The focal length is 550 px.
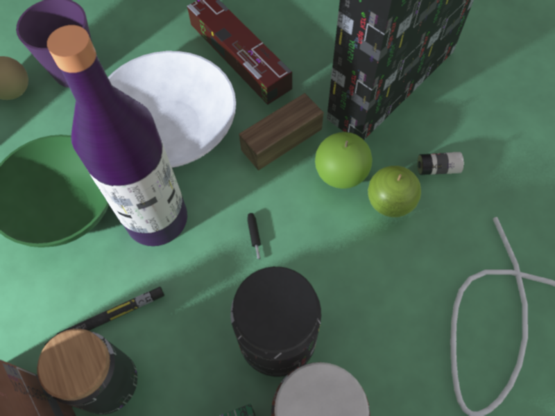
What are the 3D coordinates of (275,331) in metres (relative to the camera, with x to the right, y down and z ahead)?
(-0.002, 0.108, 0.482)

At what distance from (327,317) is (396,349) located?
8.1cm

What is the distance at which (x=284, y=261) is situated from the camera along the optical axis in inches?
25.27

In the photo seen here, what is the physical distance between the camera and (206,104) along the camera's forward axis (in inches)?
28.84

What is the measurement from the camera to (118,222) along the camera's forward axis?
2.190ft

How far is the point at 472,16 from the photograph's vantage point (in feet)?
2.64

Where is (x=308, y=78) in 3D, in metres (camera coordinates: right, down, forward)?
(0.043, -0.178, 0.760)

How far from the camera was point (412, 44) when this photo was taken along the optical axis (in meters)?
0.62

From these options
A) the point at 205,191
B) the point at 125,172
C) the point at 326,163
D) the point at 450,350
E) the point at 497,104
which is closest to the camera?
the point at 125,172

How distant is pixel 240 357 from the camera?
1.950ft

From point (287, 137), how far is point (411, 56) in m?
0.17

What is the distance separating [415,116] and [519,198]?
167mm

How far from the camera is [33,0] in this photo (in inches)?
32.80

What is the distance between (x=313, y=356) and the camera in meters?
0.59

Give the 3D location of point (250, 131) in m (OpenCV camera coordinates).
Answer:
(-0.034, -0.094, 0.674)

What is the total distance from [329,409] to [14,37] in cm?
68.4

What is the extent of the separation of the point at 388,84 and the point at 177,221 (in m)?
0.29

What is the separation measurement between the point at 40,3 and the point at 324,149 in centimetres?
41.3

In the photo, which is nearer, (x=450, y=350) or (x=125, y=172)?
(x=125, y=172)

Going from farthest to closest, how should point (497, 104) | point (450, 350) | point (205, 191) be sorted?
point (497, 104) > point (205, 191) > point (450, 350)

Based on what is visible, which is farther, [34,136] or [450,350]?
[34,136]

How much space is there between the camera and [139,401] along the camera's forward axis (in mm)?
576

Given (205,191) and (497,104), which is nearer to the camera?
(205,191)
